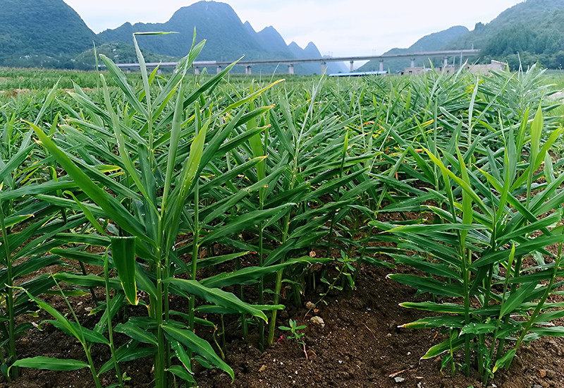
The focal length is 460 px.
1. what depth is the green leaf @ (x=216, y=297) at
0.815 m
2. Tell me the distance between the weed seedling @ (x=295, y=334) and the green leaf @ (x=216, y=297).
0.447 m
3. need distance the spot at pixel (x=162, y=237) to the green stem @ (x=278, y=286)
0.426 m
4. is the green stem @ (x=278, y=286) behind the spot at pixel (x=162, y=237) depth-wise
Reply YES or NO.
YES
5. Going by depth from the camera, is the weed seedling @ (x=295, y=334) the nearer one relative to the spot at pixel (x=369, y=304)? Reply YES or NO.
YES
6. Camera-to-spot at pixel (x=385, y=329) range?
1.330 m
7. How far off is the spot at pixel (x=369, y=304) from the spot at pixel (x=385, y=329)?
0.104 m
